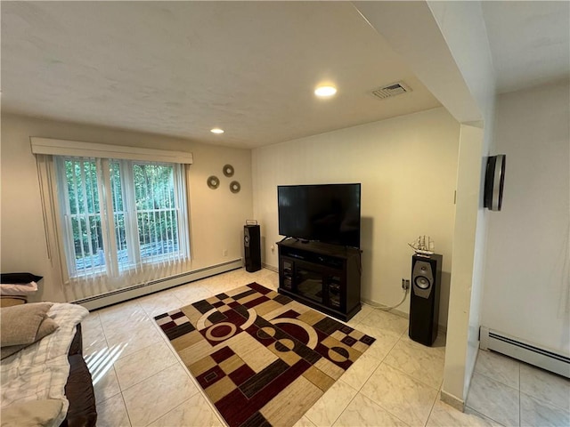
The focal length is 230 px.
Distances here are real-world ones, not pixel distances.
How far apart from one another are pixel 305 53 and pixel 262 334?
2.44m

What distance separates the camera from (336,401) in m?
1.65

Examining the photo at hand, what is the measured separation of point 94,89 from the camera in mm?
1750

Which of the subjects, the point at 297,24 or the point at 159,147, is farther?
the point at 159,147

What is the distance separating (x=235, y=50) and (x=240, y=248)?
11.8 ft

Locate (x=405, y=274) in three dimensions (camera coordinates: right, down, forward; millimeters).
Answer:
(1367, 691, 2637)

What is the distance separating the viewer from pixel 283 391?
1731mm

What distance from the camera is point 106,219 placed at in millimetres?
2945

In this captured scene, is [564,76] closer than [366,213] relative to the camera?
Yes

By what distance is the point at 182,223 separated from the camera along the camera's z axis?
368cm

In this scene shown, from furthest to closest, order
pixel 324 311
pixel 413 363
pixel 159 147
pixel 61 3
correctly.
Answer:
pixel 159 147 > pixel 324 311 > pixel 413 363 > pixel 61 3

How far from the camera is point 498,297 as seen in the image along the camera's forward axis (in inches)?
82.1

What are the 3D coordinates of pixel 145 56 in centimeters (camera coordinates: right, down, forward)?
(-80, -90, 133)

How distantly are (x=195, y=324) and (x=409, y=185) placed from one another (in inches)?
111

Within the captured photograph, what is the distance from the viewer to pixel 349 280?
8.75 feet

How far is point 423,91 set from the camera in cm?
187

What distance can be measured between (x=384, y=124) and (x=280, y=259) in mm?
2170

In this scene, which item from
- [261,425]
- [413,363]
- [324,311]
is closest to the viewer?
[261,425]

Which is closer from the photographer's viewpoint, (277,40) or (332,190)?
(277,40)

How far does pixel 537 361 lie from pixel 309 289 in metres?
2.11

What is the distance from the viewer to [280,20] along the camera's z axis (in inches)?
42.0

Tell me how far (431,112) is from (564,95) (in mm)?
859

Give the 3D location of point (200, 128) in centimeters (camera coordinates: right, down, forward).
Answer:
(-104, -105, 288)
